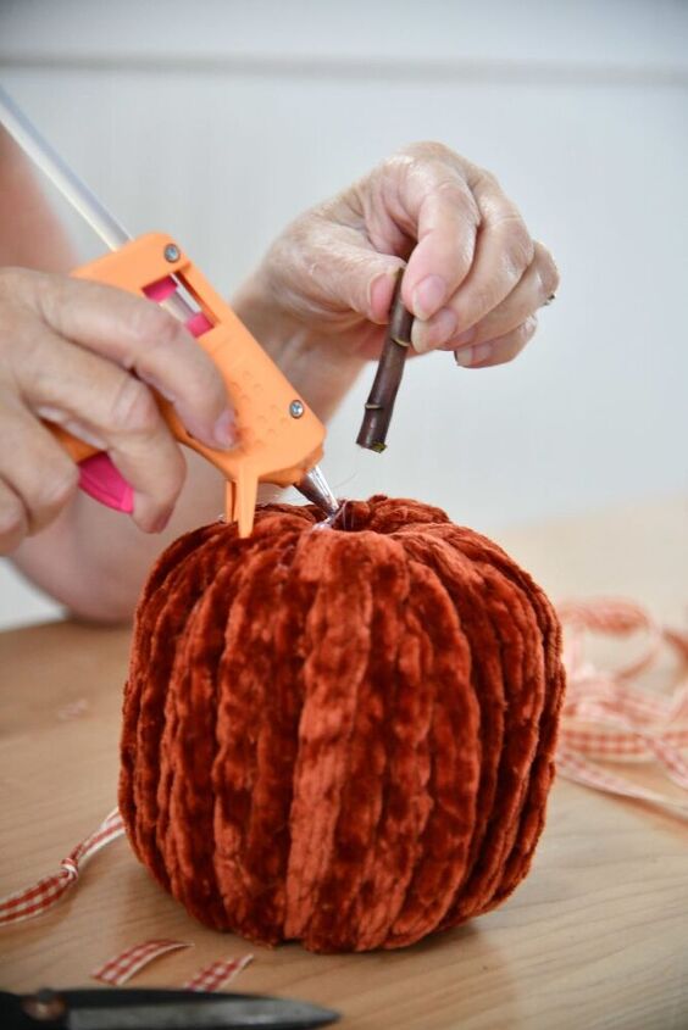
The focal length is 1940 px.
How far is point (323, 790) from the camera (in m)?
0.637
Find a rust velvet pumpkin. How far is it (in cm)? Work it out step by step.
Location: (339, 727)
Opposite edges: (204, 920), (475, 533)
Size in the image = √((475 - 204)² + (920 - 533)²) = 472 px
Physical size ≈ 15.8 cm
Distance from the camera = focal length × physical size / size in the image = 1940 × 15.8 / 472 = 64.9 cm
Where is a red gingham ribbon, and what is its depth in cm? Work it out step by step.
Location: (133, 961)
Opposite edges: (94, 979), (187, 941)
Size in the image = √((187 - 94)² + (979 - 941)²) = 100 px
Physical size ≈ 3.4 cm
Distance from the camera = focal length × physical size / size in the image = 1940 × 3.4 / 100 = 66.0 cm
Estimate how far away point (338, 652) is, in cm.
63.5
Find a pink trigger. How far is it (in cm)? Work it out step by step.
Location: (101, 465)
Opposite edges: (101, 504), (175, 282)
Size in the image = √((175 - 101)² + (504 - 282)²) = 234 px
Physical size ≈ 8.1 cm
Distance from the camera = focal length × physical size / size in the image = 1940 × 8.1 / 234 = 67.2 cm
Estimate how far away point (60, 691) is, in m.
0.906
